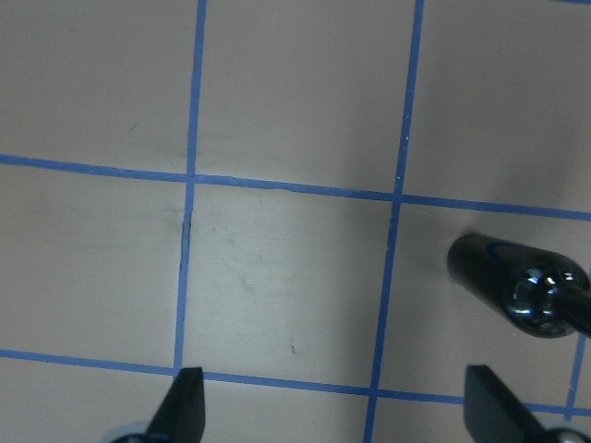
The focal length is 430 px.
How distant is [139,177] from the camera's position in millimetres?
498

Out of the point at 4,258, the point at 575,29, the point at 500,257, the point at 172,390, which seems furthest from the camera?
the point at 4,258

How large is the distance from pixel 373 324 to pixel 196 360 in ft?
0.720

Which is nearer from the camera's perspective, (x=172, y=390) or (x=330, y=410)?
(x=172, y=390)

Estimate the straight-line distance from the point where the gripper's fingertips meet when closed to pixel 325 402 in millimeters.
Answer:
399

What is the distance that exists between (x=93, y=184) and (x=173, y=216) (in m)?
0.100

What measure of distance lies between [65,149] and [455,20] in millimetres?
468

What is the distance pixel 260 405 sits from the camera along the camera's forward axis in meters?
0.525

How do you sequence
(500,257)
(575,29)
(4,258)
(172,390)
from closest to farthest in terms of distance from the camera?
(172,390)
(500,257)
(575,29)
(4,258)

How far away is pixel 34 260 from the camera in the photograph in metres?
0.510

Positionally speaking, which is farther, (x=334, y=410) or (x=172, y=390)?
(x=334, y=410)

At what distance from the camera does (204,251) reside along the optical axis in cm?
50.6

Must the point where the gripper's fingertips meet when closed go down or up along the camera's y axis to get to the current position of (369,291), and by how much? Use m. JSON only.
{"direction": "down", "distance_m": 0.025}

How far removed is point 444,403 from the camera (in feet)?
1.712

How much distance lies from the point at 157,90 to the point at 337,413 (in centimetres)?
43.9

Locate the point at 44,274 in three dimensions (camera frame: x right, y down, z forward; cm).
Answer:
(-30.6, 6.5, 51.2)

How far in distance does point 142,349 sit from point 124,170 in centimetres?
21.7

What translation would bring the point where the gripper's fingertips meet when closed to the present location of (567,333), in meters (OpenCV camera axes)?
(0.202, 0.032, 0.180)

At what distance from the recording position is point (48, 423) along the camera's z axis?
532mm

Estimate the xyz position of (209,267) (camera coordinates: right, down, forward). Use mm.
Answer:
(-107, 55, 508)

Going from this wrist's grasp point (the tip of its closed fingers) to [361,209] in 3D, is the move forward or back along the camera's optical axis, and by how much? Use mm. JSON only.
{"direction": "forward", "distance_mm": 338}

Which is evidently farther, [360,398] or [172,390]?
[360,398]

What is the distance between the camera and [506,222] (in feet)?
1.632

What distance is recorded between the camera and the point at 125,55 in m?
0.483

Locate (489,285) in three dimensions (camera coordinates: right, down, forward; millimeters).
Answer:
(171, 58, 384)

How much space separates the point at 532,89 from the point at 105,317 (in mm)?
564

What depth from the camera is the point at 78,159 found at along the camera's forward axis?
1.630 feet
